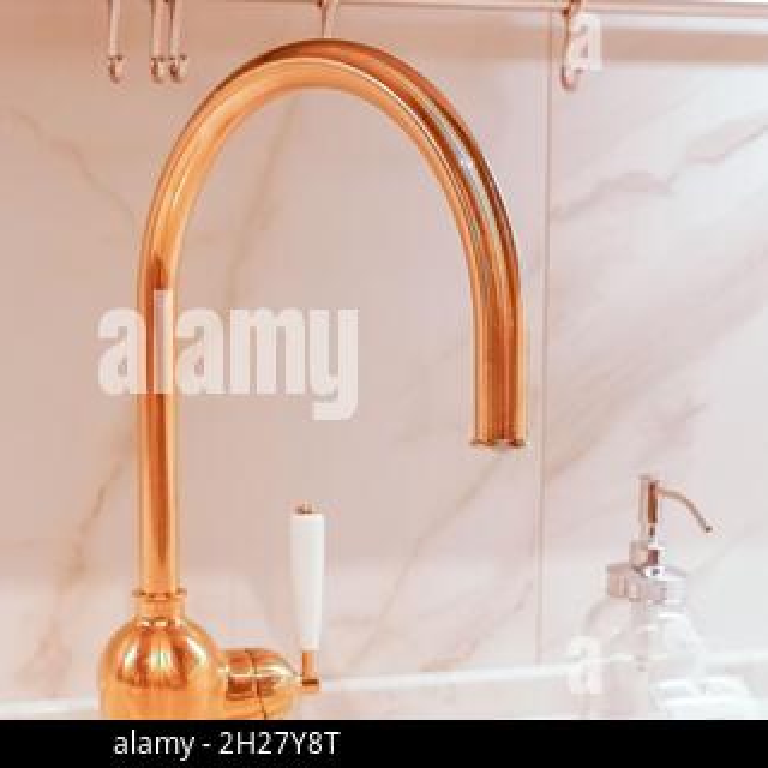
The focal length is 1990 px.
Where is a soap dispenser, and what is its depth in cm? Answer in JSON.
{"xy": [644, 622], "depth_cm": 114.8}
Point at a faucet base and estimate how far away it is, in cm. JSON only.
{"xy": [162, 673], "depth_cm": 97.2}
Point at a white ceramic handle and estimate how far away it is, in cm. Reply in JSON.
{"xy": [308, 574], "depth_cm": 101.3}
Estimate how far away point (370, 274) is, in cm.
119.3
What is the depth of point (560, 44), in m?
1.201
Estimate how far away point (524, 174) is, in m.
1.207
